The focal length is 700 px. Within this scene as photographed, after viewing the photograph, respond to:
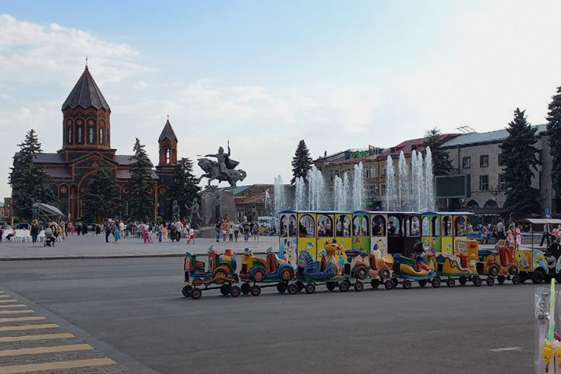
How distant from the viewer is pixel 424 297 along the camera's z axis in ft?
59.2

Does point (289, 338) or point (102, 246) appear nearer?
point (289, 338)

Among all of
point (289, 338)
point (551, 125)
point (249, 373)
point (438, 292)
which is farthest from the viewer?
point (551, 125)

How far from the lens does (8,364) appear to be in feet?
30.5

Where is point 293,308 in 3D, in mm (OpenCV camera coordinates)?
(292, 2710, 15678)

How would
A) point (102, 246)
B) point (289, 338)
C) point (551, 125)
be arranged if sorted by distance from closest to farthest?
point (289, 338), point (102, 246), point (551, 125)

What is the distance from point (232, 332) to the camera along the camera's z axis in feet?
40.1

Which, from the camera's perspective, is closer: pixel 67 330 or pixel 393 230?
pixel 67 330

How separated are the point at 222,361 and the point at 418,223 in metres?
14.9

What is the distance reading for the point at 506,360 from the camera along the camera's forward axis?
9.84 meters

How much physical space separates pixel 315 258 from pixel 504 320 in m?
8.59

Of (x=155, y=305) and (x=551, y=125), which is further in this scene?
(x=551, y=125)

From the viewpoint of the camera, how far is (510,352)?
10.4 meters

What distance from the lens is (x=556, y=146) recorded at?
2865 inches

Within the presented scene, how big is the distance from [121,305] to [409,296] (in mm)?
7347

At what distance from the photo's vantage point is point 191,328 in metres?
12.7

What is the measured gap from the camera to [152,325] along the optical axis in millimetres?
12943

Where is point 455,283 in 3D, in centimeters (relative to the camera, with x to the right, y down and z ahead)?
(563, 310, 2255)

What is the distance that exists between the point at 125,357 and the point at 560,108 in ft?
230

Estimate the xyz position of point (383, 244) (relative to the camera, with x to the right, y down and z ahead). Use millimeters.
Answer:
(3397, 1908, 23158)

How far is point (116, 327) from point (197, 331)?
60.2 inches

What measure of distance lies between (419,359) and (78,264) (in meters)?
22.1

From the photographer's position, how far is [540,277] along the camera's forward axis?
22165 millimetres
